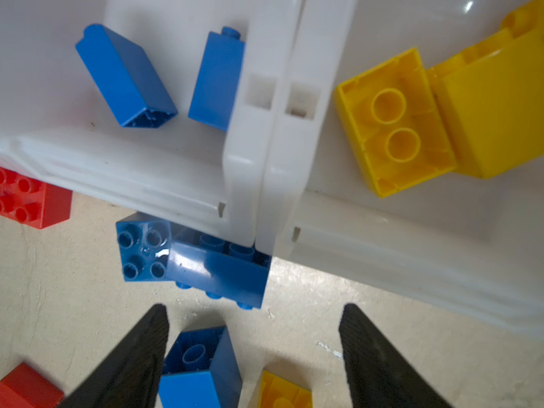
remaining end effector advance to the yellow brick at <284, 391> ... 0.7 inches
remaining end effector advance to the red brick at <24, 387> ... 1.4 inches
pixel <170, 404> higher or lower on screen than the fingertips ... Lower
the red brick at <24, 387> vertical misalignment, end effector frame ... 4.5 inches down
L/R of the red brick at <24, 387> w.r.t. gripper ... Left
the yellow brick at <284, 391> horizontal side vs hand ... Right
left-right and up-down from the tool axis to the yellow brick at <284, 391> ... 0.7 inches to the right; 3.3 inches down
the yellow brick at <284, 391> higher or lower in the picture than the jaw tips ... Lower
